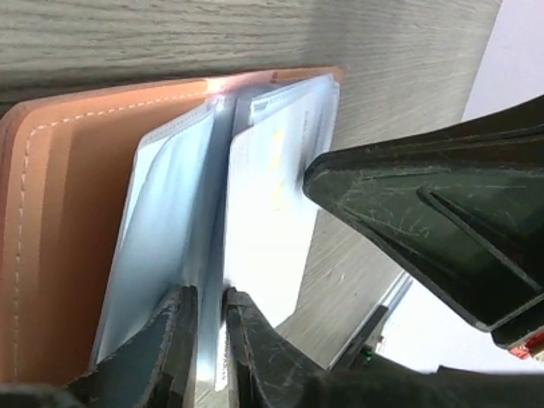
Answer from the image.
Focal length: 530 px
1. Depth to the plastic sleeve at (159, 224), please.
The depth is 11.5 centimetres.
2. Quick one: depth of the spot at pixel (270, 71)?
I'd estimate 15.7 centimetres.
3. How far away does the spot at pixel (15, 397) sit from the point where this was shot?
The spot at pixel (15, 397) sits about 3.1 centimetres away.
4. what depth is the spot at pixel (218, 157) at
About 13.4 centimetres.
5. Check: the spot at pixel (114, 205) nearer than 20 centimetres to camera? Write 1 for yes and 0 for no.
1
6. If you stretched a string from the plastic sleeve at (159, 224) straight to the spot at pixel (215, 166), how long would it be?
Estimated: 2.5 centimetres.
